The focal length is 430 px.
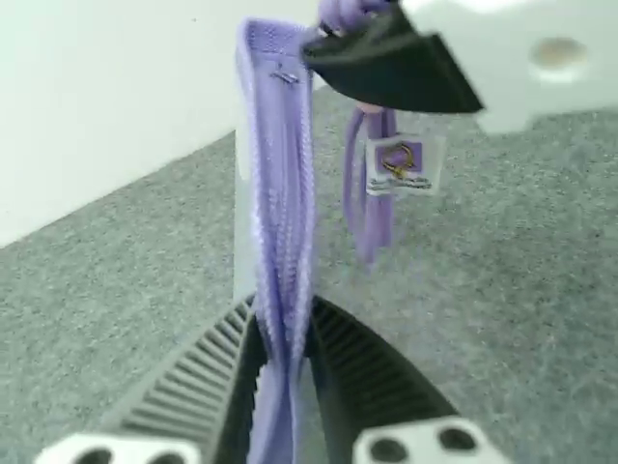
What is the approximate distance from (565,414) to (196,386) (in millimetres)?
224

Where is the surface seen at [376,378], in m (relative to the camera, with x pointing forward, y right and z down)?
(0.090, 0.014, 0.030)

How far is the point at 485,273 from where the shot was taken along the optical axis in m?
0.30

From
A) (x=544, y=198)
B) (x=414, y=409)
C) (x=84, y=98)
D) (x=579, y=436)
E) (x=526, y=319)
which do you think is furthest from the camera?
(x=84, y=98)

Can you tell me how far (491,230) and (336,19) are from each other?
8.56 inches

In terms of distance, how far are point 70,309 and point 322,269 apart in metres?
0.18

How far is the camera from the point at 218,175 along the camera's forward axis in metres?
0.41

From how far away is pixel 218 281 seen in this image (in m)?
0.32

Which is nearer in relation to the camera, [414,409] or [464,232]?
[414,409]

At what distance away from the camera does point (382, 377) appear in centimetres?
8.9

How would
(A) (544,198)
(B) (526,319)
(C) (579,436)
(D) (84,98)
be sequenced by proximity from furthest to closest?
(D) (84,98) > (A) (544,198) > (B) (526,319) > (C) (579,436)

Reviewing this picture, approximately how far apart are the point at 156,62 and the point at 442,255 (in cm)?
32.6

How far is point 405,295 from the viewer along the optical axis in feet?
0.96

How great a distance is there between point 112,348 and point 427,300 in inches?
8.23

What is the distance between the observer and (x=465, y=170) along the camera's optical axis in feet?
1.20

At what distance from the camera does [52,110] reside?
401 millimetres

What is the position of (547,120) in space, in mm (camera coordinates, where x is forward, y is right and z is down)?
(395, 218, -100)

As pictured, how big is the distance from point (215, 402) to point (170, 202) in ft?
1.06

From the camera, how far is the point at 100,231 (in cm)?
37.3

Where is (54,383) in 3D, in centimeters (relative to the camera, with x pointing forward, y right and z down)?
(27.6, -15.9, 9.6)

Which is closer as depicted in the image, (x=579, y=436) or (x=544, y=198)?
(x=579, y=436)

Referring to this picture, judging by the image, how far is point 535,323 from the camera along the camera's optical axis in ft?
0.88

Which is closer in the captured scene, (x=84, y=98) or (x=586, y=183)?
(x=586, y=183)
